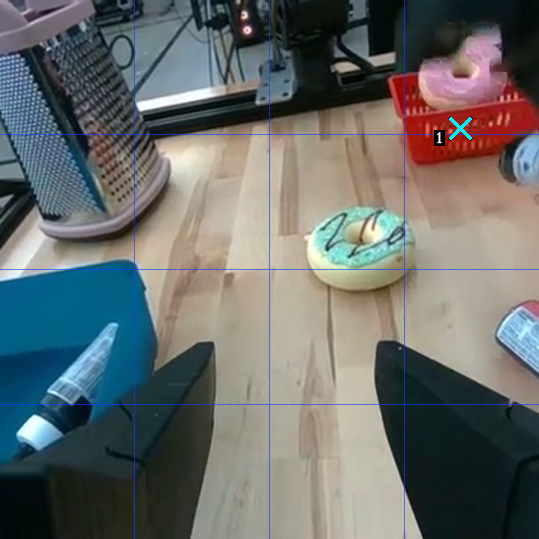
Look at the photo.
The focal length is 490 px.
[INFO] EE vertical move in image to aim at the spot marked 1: up
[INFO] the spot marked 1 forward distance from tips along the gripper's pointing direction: 38 cm
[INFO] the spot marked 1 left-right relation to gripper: right
